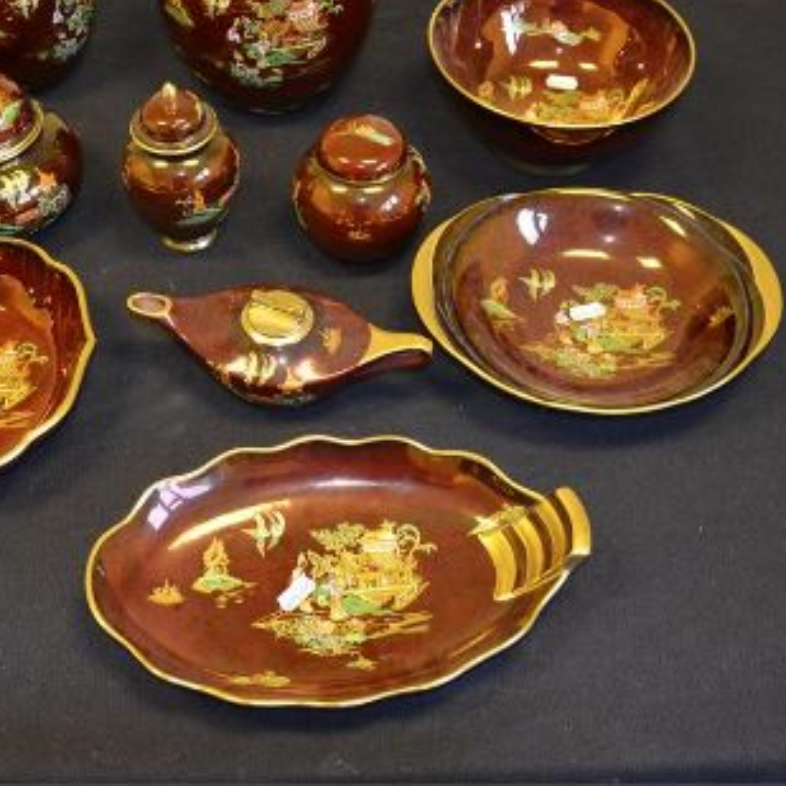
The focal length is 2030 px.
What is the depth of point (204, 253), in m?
1.268
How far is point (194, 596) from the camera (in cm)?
108.7
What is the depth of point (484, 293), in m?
1.218
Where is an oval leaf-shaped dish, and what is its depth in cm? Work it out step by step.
Pixel: (329, 568)
Edges: (90, 593), (588, 548)
Size in the image = √((588 - 90)² + (593 - 548)²) = 500 px
Actual size ≈ 27.0 cm
Depth = focal length × actual size / size in the image = 2030 × 27.0 / 500 = 109.6 cm
